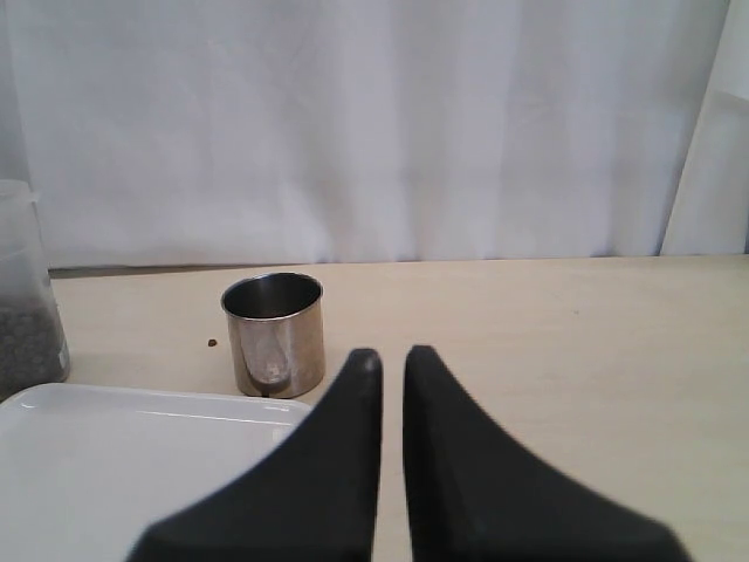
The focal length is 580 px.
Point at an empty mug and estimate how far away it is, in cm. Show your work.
Pixel: (272, 334)
Opposite edges: (229, 337), (322, 334)
Size in the image = sqrt((322 - 229)^2 + (337 - 334)^2) = 93 px
True size: about 7.7 cm
Distance = focal length * true size / size in the image = 580 * 7.7 / 93 = 48.0 cm
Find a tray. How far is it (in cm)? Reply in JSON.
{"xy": [118, 470], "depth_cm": 41.5}
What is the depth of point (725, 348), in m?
0.540
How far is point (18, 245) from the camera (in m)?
0.458
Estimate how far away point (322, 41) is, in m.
0.624
